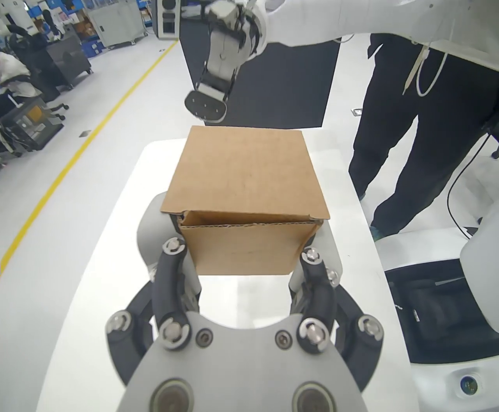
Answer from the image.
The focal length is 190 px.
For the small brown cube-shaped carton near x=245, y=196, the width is 8.1 cm.
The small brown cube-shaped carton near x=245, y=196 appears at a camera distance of 9.3 cm.
